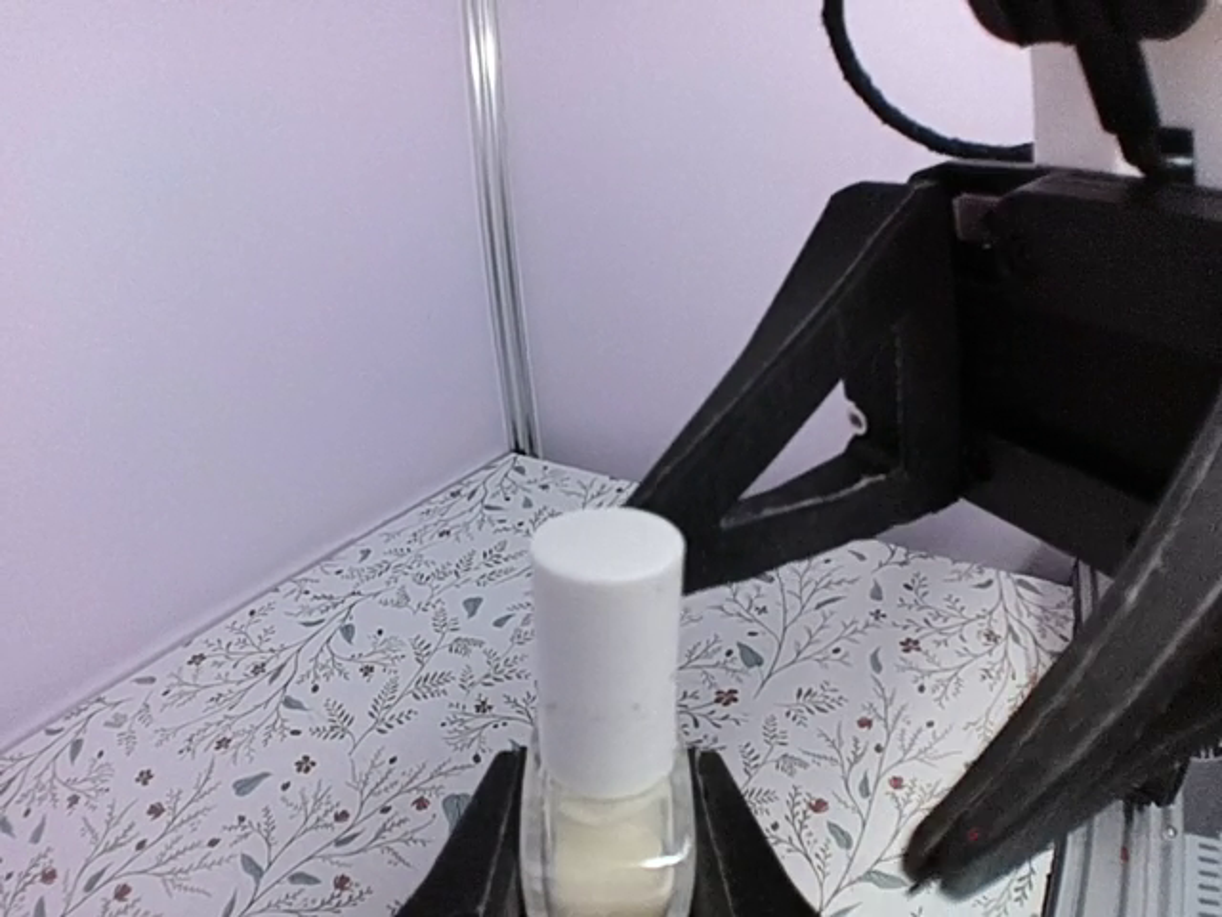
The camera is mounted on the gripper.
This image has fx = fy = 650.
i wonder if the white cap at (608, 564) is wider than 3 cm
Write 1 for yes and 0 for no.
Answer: 0
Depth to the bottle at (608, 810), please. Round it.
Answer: 7 cm
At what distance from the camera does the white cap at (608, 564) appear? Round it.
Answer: 6 cm
